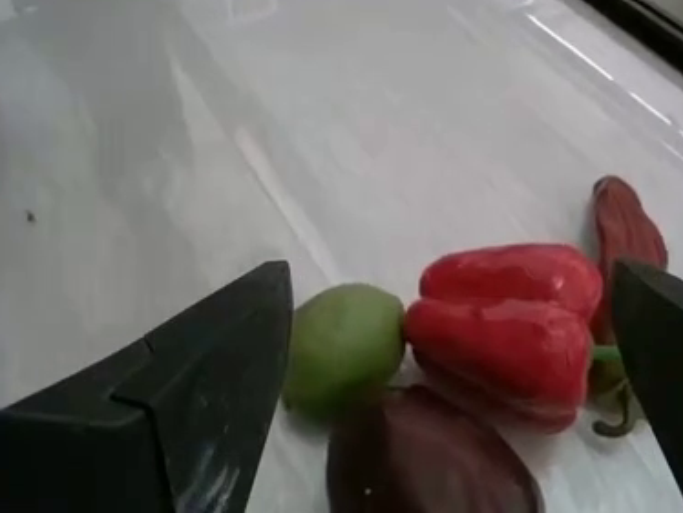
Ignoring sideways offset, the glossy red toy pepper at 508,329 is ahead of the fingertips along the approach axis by 8 cm.
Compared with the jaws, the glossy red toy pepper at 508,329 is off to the right.
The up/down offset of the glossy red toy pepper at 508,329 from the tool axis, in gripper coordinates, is 6 cm down.
